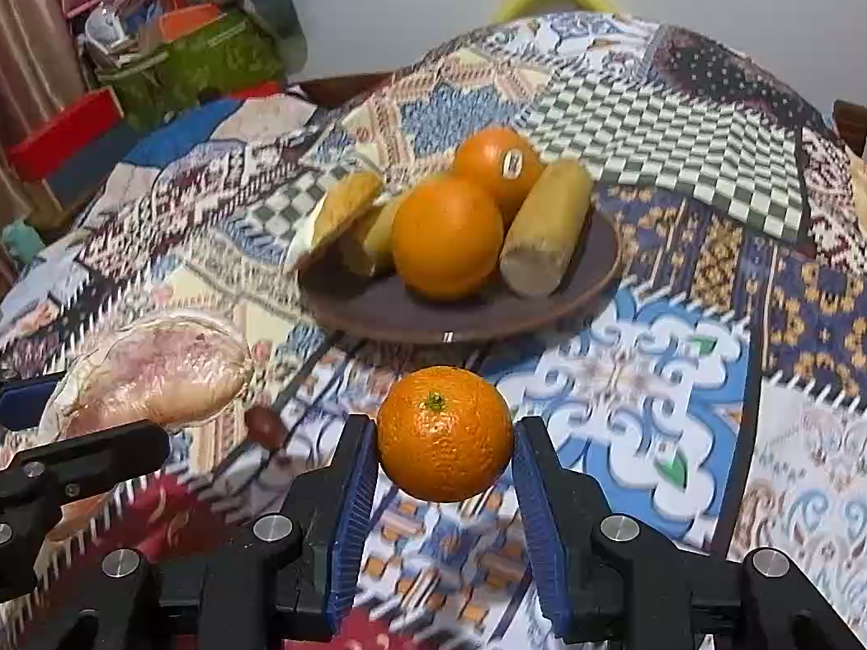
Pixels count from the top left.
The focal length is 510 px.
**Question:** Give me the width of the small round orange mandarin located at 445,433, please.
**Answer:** approximately 31 millimeters

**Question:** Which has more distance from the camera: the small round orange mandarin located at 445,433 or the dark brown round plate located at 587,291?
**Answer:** the dark brown round plate

